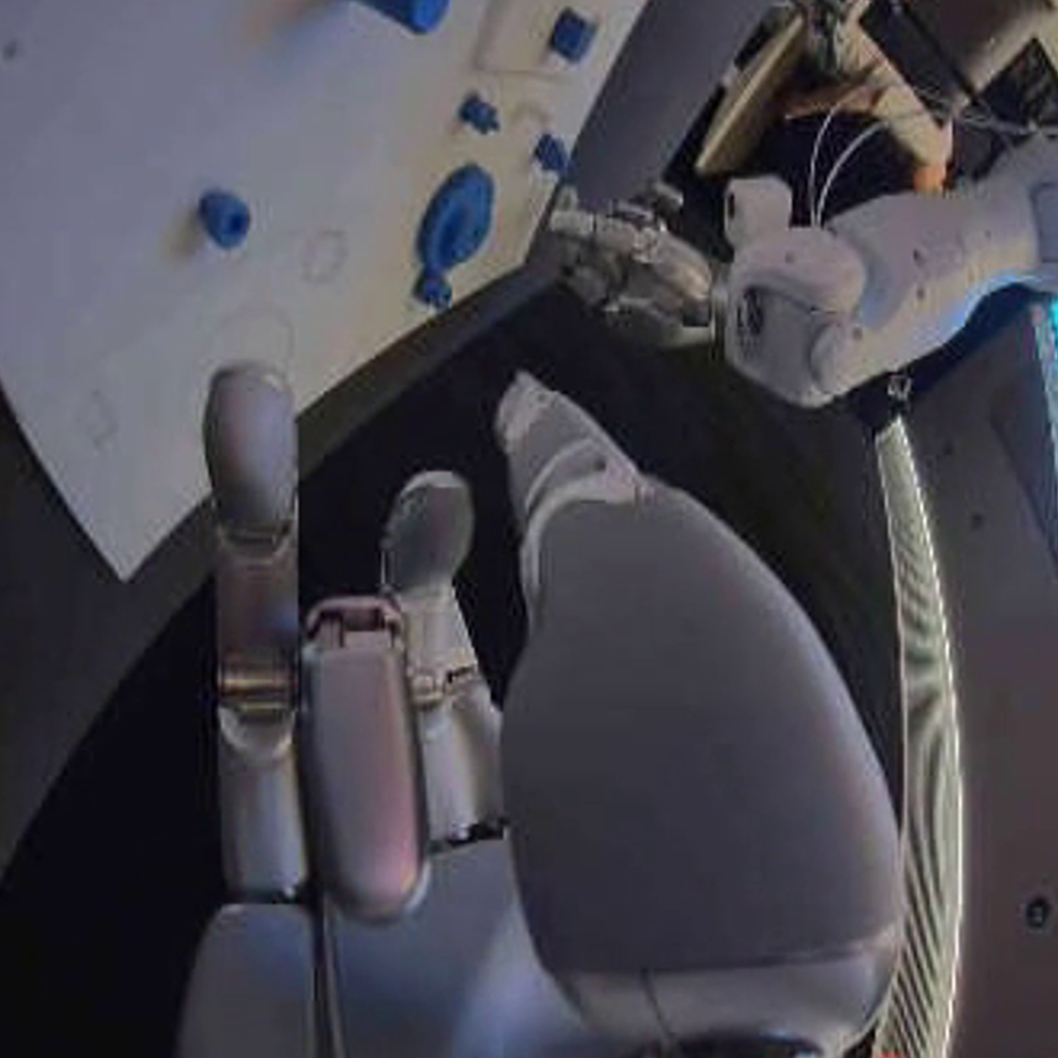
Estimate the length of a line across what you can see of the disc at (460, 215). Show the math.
True size ≈ 5.6 cm
Edge pixels: (427, 266), (486, 178)
Apparent size = sqrt((486 - 427)^2 + (266 - 178)^2) = 106 px
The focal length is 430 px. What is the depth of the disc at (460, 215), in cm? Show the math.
Depth = focal length * true size / apparent size = 430 * 5.6 / 106 = 22.7 cm
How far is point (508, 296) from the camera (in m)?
0.437
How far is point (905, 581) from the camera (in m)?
1.506
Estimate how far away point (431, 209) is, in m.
0.208
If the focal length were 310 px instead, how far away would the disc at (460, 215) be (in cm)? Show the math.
Depth = focal length * true size / apparent size = 310 * 5.6 / 106 = 16.4 cm
